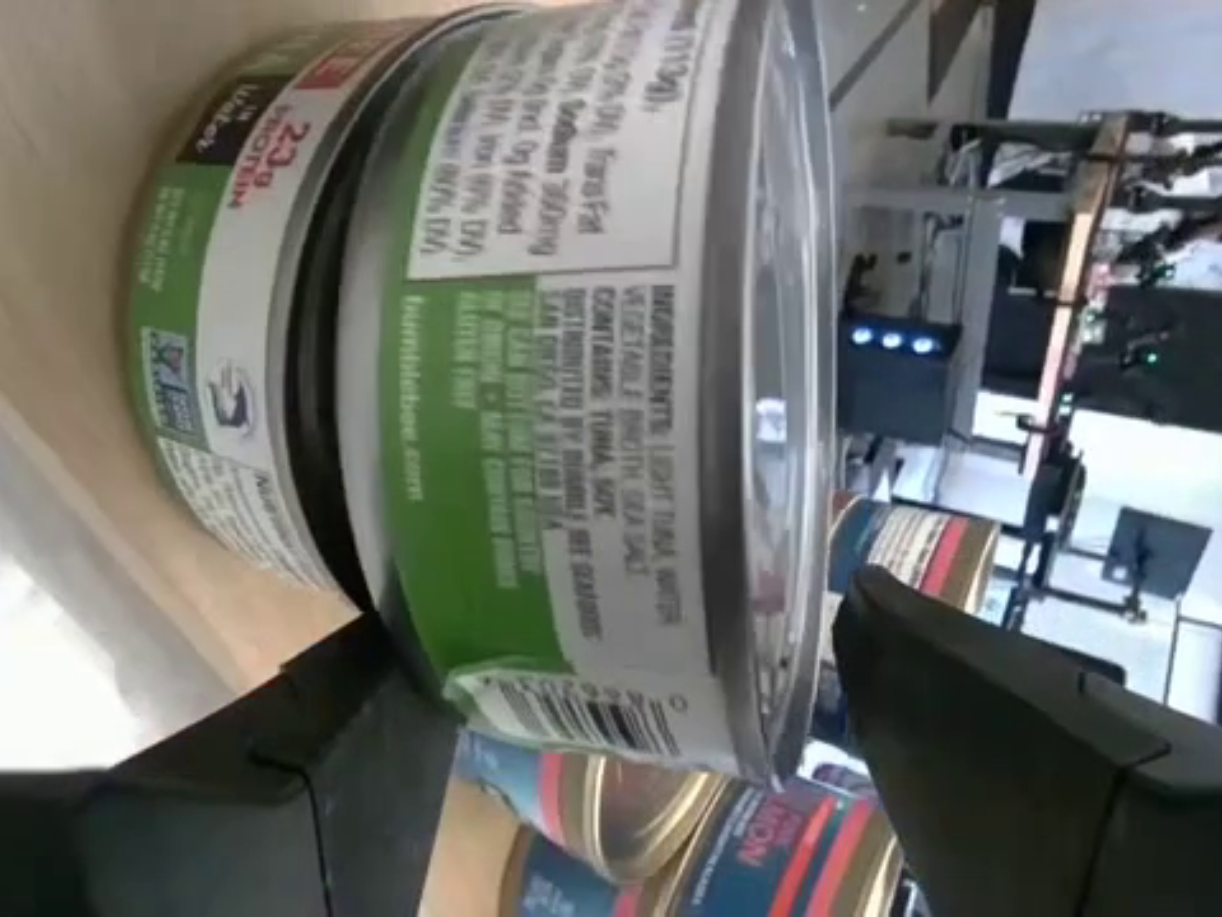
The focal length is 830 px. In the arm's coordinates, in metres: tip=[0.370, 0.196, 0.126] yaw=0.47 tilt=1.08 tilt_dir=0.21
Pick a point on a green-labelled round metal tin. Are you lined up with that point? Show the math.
Green-labelled round metal tin: pixel (510, 383)
Spot straight below the gripper: (115, 414)
Offset right in the picture ≈ -0.026 m (as if seen from straight overhead; perspective puts the point's pixel right of the landing spot)
Offset up in the picture ≈ 0.044 m
Picture right, in the arm's axes = (cos(yaw), sin(yaw)) = (cos(0.47), sin(0.47)) = (0.892, 0.453)
Picture up, in the arm's axes = (-sin(yaw), cos(yaw)) = (-0.453, 0.892)
Move = offset right · picture right + offset up · picture up = -0.026 · (0.892, 0.453) + 0.044 · (-0.453, 0.892) = (-0.043, 0.027) m
Target = tip + move = (0.370, 0.196) + (-0.043, 0.027) = (0.327, 0.223) m
Length of the move = √((-0.043)² + 0.027²) = 0.051 m
Lined up (within 0.02 m)? 0.051 ≥ 0.02, so no
